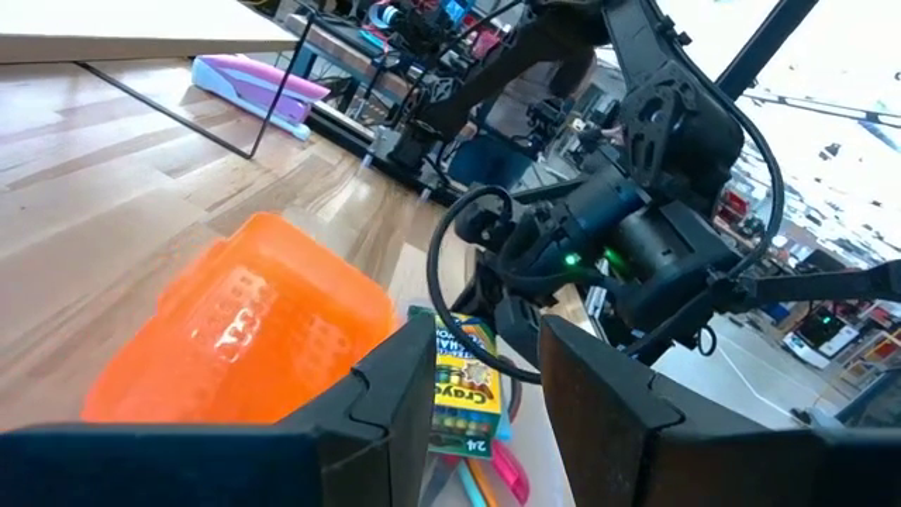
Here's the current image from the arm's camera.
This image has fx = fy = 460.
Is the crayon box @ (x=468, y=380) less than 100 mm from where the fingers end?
no

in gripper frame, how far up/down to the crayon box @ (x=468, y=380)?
142 mm down

